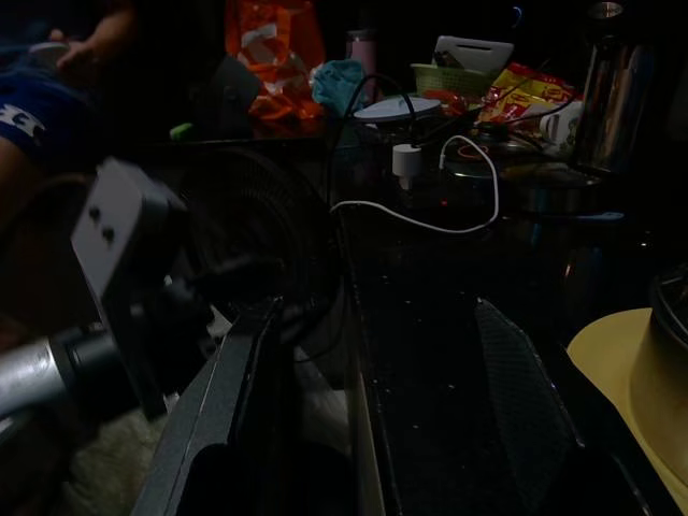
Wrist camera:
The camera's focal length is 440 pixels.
Q1. Please give distance of the person at pixel (65, 63) from the spot at pixel (372, 283).
A1. 35.8 in

Q2. is the spot at pixel (271, 84) closer than 99 in to the camera
True or false?
A2. true

Q3. Which one is more distant from the lens: the person at pixel (65, 63) or the spot at pixel (656, 332)?
A3. the person at pixel (65, 63)

